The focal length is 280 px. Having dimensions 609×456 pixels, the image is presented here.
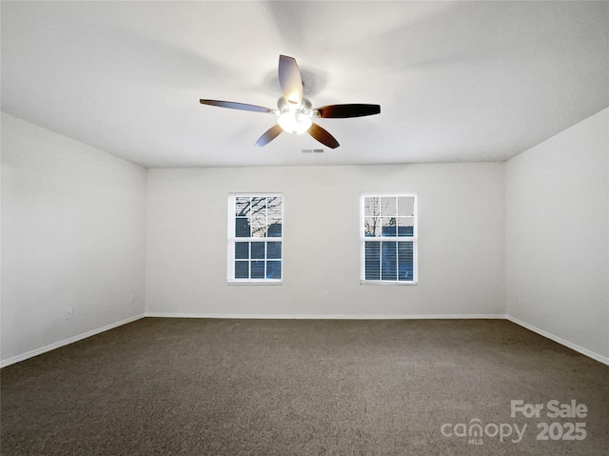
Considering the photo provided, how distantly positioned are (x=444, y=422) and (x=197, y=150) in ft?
12.8

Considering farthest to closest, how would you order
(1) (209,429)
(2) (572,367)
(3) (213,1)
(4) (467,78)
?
(2) (572,367) → (4) (467,78) → (1) (209,429) → (3) (213,1)

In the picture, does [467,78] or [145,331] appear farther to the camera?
[145,331]

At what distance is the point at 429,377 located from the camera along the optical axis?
2.45m

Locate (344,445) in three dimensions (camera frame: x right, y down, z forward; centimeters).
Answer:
(24, 128, 164)

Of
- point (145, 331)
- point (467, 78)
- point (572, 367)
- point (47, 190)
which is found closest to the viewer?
point (467, 78)

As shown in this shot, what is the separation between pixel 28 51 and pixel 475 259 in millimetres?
5410

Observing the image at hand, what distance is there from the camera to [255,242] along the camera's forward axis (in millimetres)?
4695

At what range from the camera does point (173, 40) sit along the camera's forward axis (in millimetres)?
1737

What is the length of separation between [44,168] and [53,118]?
62cm

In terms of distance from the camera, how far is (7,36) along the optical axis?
5.63 ft

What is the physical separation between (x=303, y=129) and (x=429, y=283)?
335cm

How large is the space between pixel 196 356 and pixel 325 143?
8.40ft

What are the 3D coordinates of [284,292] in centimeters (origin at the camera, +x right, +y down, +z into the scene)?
(-33, 105, 452)

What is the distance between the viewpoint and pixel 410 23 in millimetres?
1602

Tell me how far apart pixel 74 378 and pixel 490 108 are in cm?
449

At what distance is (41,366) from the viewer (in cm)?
266

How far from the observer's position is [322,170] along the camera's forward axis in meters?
4.58

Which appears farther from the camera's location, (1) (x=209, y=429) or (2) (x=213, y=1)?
(1) (x=209, y=429)

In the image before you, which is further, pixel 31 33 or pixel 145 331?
pixel 145 331

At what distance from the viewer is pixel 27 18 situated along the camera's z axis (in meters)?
1.58

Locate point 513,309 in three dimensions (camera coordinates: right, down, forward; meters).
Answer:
(3.12, 1.22, 4.15)

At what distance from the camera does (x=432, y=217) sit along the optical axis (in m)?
4.43
